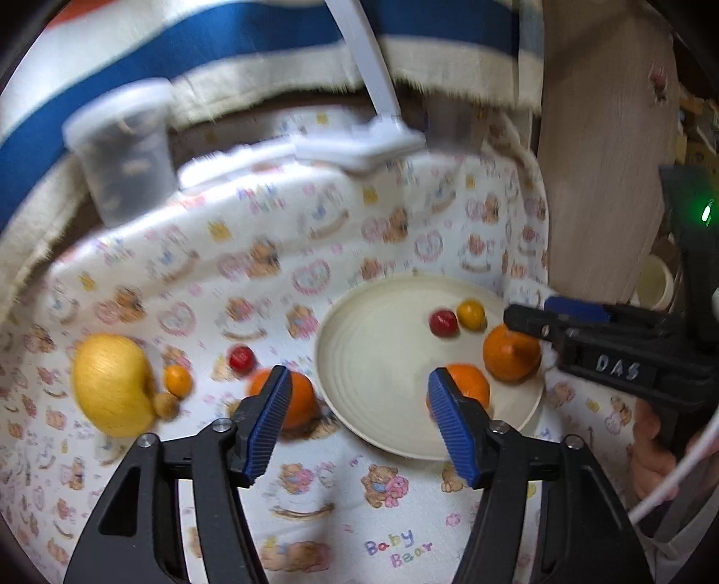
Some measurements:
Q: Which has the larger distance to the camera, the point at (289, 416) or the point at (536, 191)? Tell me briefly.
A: The point at (536, 191), I'd say.
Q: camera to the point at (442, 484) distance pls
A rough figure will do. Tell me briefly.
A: Its depth is about 6 inches.
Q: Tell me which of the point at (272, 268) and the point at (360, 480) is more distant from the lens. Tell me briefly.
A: The point at (272, 268) is further away.
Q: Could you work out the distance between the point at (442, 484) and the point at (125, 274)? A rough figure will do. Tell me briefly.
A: Just about 11 inches.
